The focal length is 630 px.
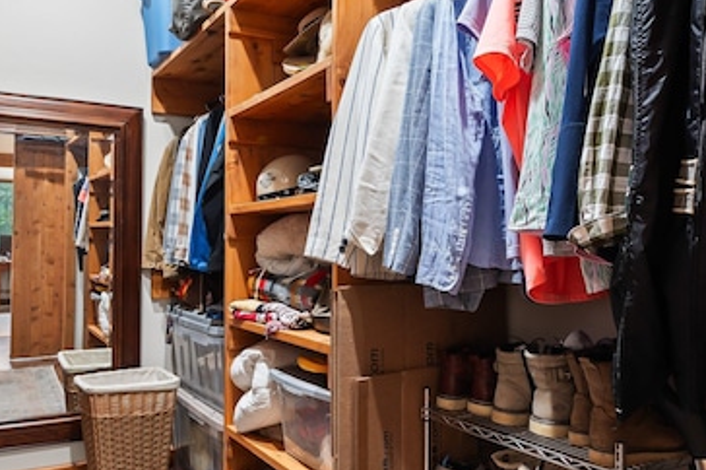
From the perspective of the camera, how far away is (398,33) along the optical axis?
4.80ft

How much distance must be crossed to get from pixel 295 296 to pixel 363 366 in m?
0.53

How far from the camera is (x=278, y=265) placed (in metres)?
2.16

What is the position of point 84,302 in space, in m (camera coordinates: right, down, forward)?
(-1.27, 0.32, 2.88)

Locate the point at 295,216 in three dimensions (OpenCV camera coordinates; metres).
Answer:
(-0.20, -0.06, 2.16)

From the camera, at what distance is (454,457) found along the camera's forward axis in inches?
64.8

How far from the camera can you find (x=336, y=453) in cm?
147

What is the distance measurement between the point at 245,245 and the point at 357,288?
850 mm

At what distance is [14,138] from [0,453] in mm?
1396

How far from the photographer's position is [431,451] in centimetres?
157

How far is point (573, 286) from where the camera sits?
1225 mm

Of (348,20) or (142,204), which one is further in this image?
(142,204)

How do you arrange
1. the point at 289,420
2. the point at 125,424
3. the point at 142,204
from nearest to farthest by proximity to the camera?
the point at 289,420 < the point at 125,424 < the point at 142,204

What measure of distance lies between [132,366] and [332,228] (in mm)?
1825

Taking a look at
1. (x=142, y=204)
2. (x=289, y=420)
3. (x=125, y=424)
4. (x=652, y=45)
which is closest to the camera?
(x=652, y=45)

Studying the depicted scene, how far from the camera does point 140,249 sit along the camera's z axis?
2986mm

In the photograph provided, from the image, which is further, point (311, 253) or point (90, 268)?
point (90, 268)

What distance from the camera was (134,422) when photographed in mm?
2485

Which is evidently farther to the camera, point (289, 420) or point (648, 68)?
point (289, 420)

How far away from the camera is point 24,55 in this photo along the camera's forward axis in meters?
2.74

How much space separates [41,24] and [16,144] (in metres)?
0.56

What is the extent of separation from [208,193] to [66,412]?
1282 mm

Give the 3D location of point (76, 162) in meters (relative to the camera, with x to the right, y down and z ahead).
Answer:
(-1.29, -0.34, 2.87)
